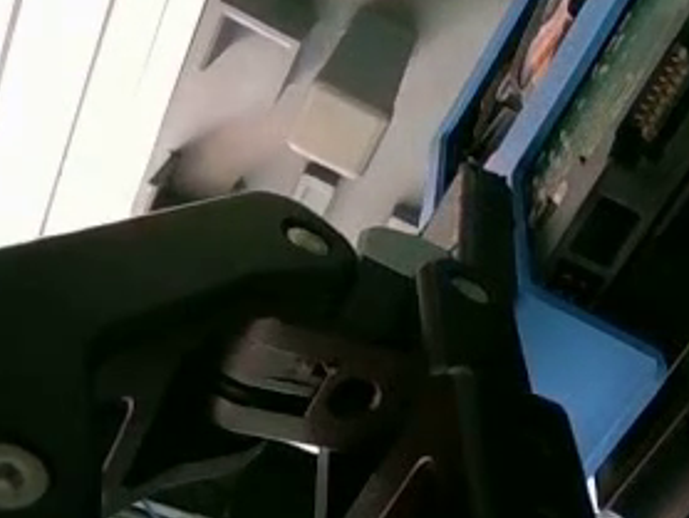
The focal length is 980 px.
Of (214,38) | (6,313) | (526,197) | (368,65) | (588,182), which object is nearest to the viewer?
(6,313)

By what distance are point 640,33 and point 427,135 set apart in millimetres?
347

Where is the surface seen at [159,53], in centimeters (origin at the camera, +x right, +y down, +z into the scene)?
(-8.5, -9.7, 49.4)

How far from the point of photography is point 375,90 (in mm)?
358

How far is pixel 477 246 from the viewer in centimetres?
13.0

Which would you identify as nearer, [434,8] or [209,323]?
[209,323]

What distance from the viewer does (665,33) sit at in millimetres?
126

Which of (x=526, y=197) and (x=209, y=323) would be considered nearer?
(x=209, y=323)

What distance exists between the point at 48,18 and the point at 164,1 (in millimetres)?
57

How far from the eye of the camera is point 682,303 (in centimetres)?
12.9

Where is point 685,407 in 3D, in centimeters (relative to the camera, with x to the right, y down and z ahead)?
(4.7, 2.0, 12.9)

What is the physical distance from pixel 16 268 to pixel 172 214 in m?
0.020

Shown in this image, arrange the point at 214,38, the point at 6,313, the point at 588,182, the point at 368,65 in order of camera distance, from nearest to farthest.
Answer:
the point at 6,313 < the point at 588,182 < the point at 368,65 < the point at 214,38

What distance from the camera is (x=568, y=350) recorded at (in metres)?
0.129

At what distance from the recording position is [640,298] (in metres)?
0.130

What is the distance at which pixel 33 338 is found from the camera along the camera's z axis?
0.276 ft

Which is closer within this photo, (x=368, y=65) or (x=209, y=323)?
(x=209, y=323)

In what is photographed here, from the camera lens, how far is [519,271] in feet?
0.437

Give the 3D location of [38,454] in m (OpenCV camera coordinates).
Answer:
(-0.022, 0.014, 0.074)

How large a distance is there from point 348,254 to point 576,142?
48mm

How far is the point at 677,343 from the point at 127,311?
0.077m

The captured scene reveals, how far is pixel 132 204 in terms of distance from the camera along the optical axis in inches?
20.48

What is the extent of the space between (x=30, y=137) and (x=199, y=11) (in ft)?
0.369
